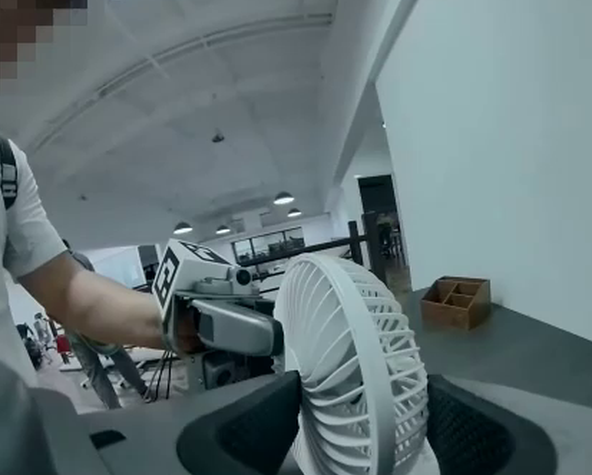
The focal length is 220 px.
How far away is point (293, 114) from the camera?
393.0cm

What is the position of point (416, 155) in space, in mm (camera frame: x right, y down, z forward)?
(607, -457, 1003)

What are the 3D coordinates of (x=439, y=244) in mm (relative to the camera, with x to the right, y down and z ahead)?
(701, 19, 912)

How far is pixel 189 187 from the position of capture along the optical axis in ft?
17.86

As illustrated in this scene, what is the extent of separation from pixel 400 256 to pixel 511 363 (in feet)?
16.33

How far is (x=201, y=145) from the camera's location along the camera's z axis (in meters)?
4.29

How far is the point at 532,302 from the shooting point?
373 millimetres

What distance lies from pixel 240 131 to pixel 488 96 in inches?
172.82

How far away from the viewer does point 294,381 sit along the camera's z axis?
0.280ft

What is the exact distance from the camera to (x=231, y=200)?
17.816 ft

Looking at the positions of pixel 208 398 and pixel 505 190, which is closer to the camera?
pixel 208 398

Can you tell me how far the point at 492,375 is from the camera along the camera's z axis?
273mm

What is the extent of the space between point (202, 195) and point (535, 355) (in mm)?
6299

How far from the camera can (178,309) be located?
0.630ft

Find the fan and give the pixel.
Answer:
(353, 386)

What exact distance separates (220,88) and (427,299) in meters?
3.69

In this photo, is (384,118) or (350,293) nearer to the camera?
(350,293)
